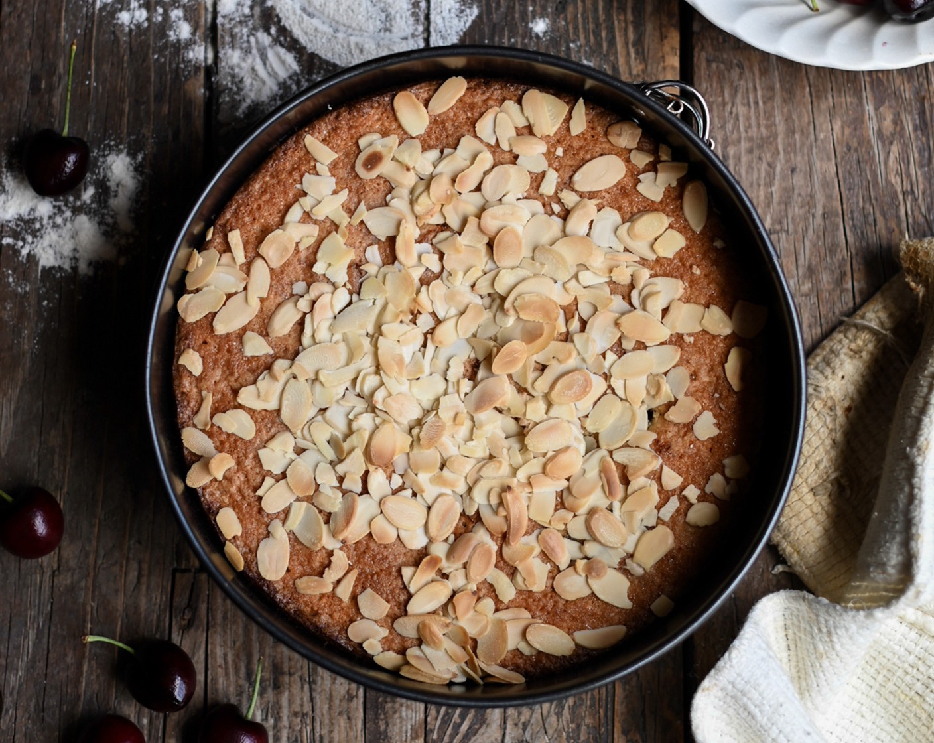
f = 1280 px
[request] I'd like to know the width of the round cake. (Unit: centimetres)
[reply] 21 centimeters.
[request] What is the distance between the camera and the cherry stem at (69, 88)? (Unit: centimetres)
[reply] 52 centimeters.
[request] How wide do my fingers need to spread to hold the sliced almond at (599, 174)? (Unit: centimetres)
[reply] 1 centimeter.
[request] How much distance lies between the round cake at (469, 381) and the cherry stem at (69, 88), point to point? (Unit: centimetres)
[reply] 21 centimeters.
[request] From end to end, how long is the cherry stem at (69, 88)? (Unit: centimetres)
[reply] 4 centimeters.
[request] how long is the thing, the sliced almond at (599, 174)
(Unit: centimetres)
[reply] 2 centimeters.
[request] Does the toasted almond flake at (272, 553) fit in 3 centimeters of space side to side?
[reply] Yep.
